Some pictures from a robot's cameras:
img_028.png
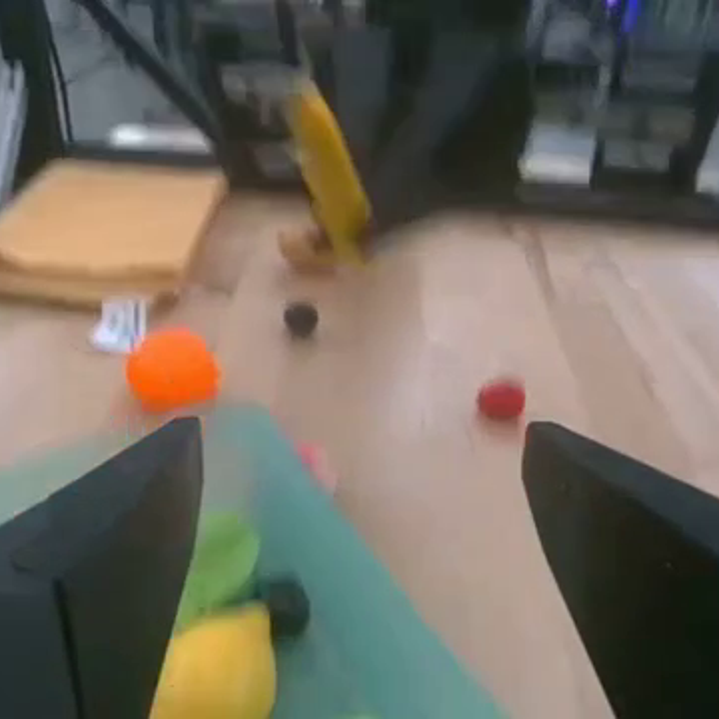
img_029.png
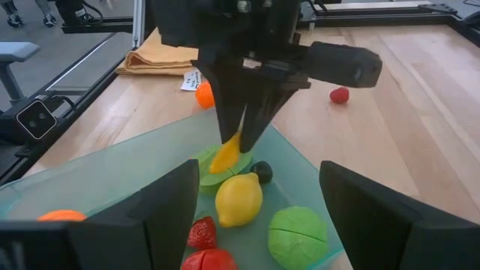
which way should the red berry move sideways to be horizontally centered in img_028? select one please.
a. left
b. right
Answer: a.
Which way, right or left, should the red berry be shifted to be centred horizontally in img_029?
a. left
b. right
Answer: a.
